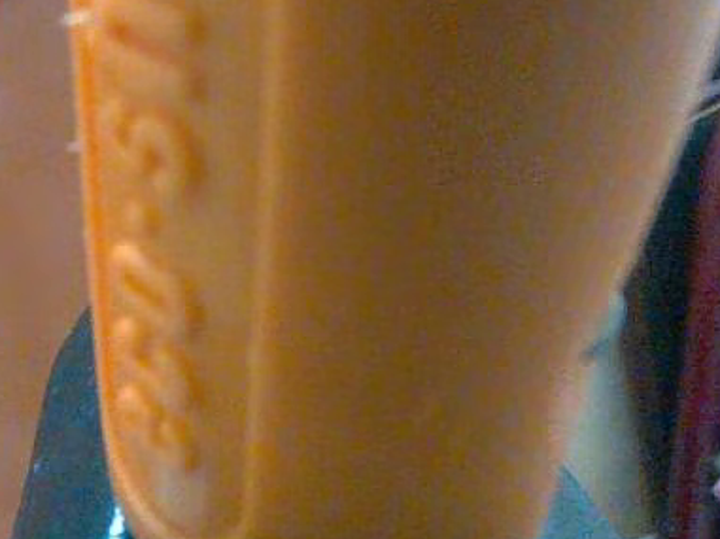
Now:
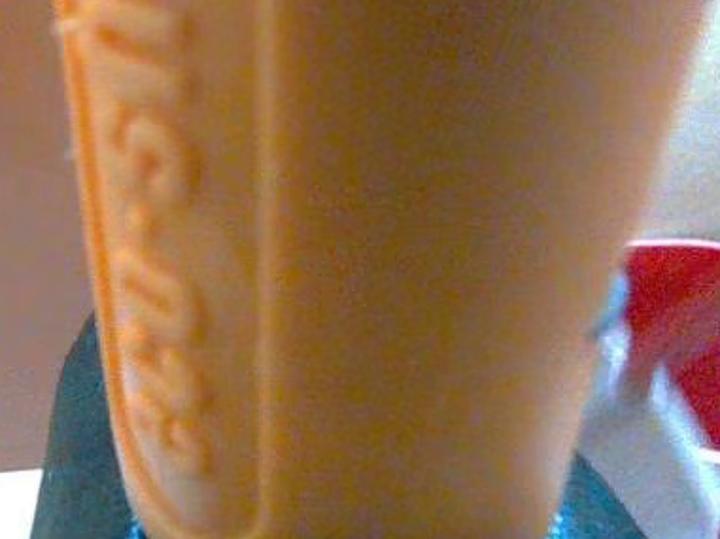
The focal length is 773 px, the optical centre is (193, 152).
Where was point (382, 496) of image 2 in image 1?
moved
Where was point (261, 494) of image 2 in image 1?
moved
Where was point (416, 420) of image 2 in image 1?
moved
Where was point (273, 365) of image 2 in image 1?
moved
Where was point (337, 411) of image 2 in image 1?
moved
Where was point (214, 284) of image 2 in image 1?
moved
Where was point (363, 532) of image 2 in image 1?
moved
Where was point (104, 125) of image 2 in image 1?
moved
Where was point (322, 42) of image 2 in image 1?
moved
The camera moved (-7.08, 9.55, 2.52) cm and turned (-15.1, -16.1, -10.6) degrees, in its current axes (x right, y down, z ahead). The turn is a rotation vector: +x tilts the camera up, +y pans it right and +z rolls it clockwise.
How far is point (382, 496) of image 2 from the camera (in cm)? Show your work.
Same point in image 1: it moved, so can't triangulate
Depth ≈ 6.3 cm
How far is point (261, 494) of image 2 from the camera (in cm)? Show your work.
Same point in image 1: it moved, so can't triangulate
Depth ≈ 6.5 cm
